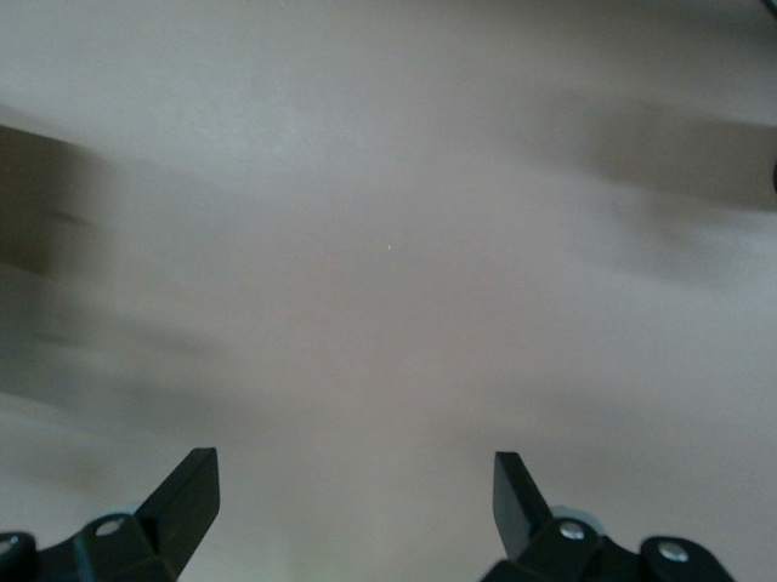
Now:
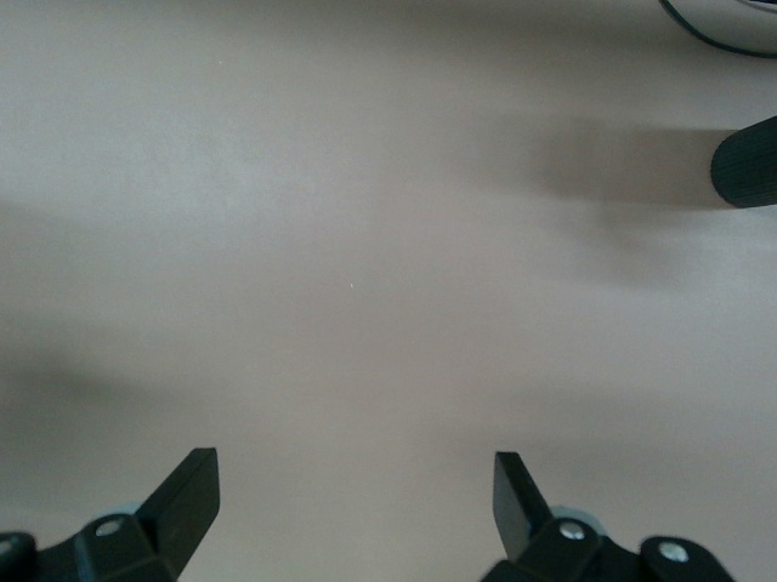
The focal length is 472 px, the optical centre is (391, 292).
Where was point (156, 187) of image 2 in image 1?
[205, 126]
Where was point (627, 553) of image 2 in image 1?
on the gripper
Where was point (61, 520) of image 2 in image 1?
[88, 439]
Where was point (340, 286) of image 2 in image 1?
[378, 246]
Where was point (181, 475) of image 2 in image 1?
on the gripper
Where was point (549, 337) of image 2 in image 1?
[580, 321]
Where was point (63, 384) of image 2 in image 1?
[99, 311]
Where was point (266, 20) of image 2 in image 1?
out of view
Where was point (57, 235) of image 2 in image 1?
[105, 164]
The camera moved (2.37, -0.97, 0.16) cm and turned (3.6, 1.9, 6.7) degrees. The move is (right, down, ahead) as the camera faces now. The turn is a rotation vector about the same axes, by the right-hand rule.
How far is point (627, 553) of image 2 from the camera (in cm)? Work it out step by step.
Match in image 1: it moves with the camera, so can't triangulate
Depth by eye ≈ 10.4 cm
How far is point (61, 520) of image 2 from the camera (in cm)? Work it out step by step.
Match in image 1: (88, 439)
Lens distortion: small
Without the rotation = (88, 439) rotated by (-3.6, -1.9, -6.7) degrees = (80, 513)
Disparity in x = 80 − 61 = 19 px
Pixels from centre = 80 − 391 = -311 px
Depth = (focal length × move right − pixels from centre × move ahead) / disparity = (472 × 2.37 − (-311) × 0.16) / 19 = (1118.64 − (-49.76)) / 19 = 1168.4 / 19 = 61.5 cm
